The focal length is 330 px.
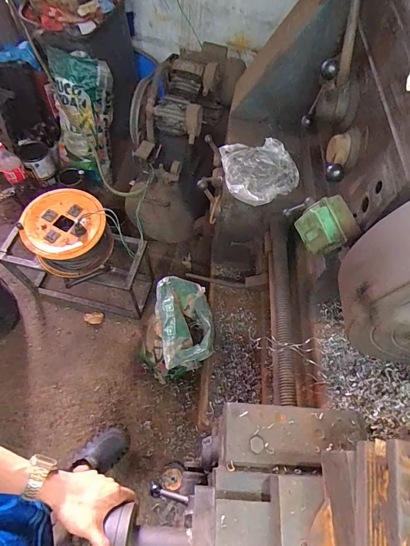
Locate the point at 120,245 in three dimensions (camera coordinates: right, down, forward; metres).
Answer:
(-0.383, -0.123, 1.506)

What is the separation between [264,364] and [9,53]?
5.498 feet

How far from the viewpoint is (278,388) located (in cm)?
74.8

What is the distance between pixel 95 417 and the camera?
1.310 m

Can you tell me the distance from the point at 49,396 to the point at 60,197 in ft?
2.601

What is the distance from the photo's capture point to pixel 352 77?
745 millimetres

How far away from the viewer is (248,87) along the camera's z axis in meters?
1.032

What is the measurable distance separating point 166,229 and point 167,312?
0.547 meters

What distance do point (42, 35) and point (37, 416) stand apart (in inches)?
60.39

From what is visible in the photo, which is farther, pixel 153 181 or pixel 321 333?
pixel 153 181

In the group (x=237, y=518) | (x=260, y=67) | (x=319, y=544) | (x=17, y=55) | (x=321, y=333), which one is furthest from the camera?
(x=17, y=55)

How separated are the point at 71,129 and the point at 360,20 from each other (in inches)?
49.41

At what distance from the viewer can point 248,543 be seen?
454 mm

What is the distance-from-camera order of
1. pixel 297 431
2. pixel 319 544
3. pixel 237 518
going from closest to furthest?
pixel 319 544 < pixel 237 518 < pixel 297 431

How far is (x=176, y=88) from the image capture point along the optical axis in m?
1.248

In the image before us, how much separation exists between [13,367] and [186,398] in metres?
0.730

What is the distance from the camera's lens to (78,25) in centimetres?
130.1

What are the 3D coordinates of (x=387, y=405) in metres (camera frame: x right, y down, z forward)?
(0.363, 0.264, 0.661)

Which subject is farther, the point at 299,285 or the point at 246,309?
the point at 246,309

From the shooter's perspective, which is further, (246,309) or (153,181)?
(153,181)

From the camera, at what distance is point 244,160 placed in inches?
36.82

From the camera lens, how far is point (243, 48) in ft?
5.675

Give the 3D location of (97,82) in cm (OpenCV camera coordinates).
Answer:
(-46.7, -82.6, 143.7)
